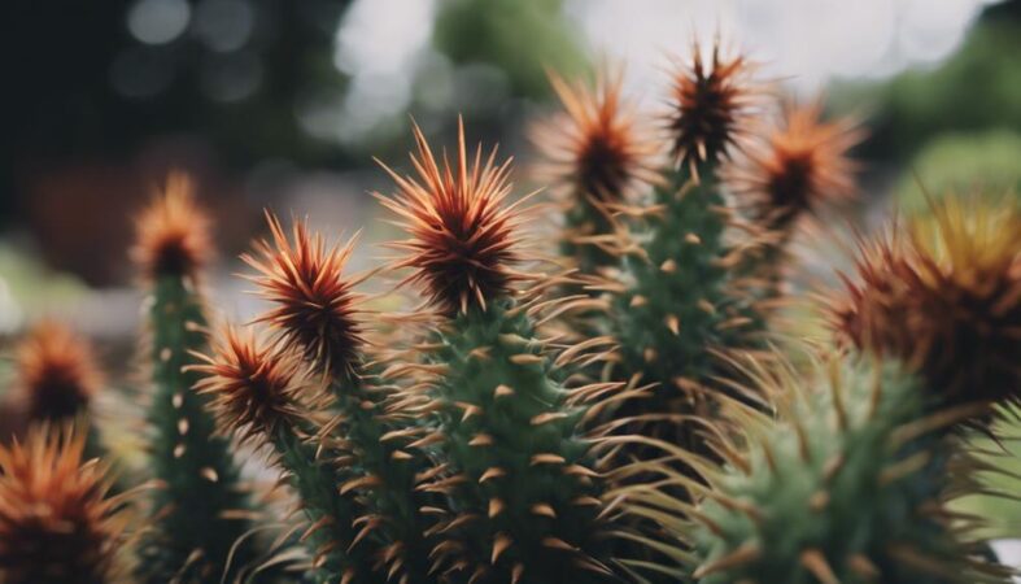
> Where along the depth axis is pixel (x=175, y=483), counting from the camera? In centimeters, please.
39.8
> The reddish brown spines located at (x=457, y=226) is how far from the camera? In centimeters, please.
31.7
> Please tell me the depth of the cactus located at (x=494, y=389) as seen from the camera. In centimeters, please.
31.9
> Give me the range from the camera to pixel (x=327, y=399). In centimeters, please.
33.1
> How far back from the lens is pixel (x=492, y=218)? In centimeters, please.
32.1
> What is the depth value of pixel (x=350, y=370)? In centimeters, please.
32.8
